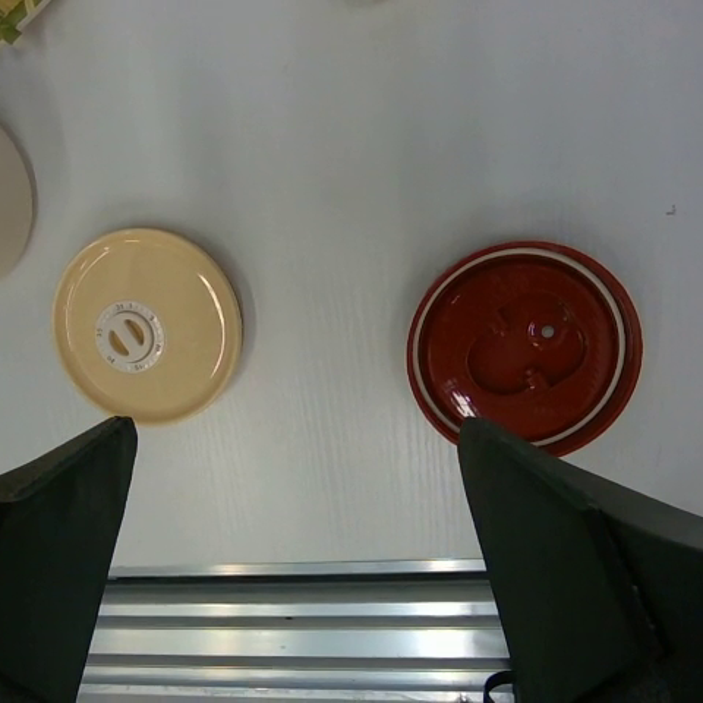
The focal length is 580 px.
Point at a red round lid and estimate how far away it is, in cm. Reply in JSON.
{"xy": [525, 343], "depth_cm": 30.2}
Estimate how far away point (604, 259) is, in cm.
29.3
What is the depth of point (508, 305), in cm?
29.9
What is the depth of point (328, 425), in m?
0.34
